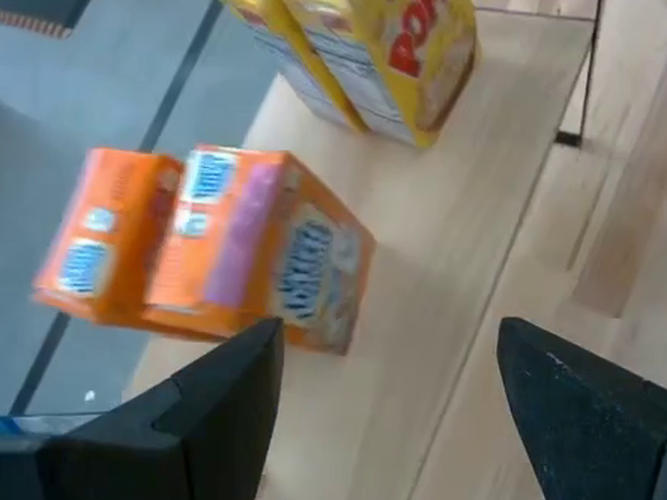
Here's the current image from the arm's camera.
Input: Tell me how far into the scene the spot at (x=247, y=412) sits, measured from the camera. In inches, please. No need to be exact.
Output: It's 3 in away.
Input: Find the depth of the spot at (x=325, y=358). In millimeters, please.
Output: That's 279 mm.
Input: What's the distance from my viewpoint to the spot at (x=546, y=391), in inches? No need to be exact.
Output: Its depth is about 3 in.
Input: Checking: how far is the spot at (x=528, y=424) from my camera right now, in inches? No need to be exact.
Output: Maybe 4 in.
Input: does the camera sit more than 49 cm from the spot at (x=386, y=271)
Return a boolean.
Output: False
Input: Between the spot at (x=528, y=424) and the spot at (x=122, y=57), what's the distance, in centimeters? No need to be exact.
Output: 238 cm
